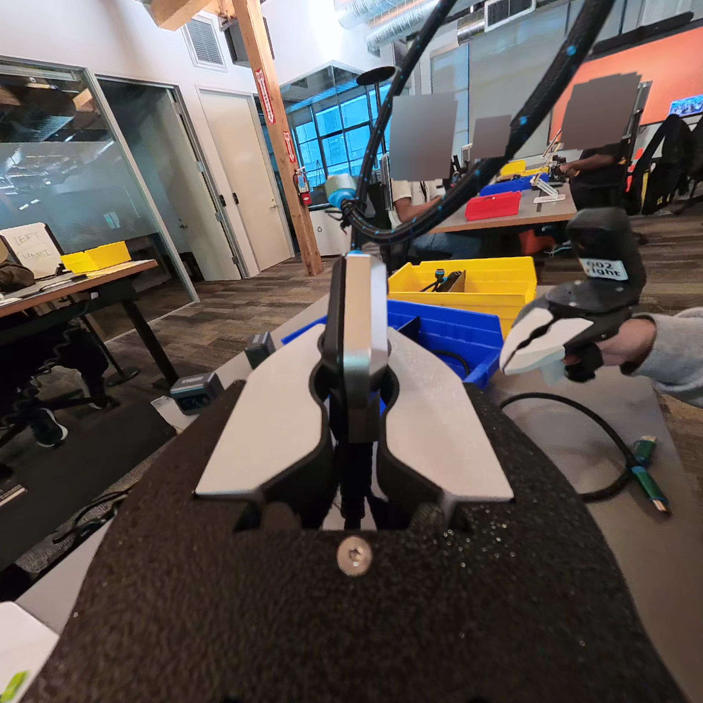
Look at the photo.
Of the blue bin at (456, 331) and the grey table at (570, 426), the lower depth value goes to the grey table.
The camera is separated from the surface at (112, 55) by 9.9 ft.
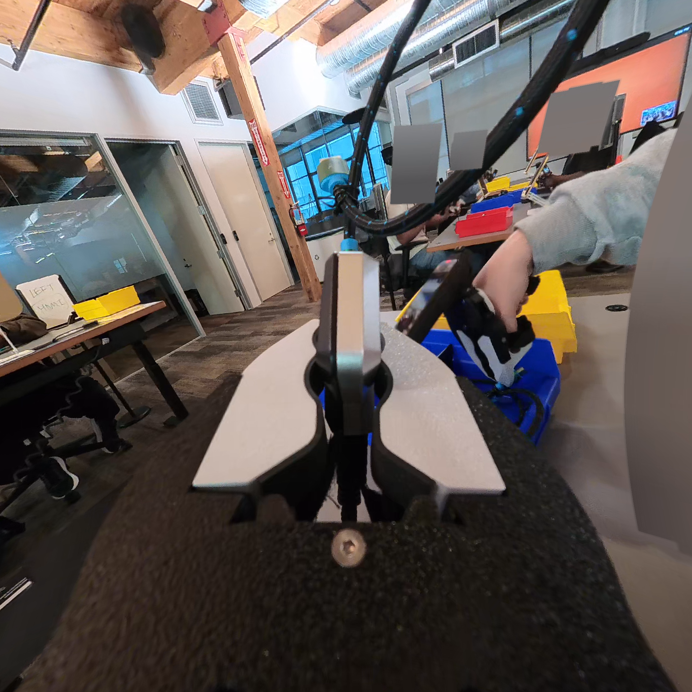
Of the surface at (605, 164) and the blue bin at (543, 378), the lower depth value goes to the blue bin at (543, 378).
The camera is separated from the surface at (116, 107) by 10.6 ft.
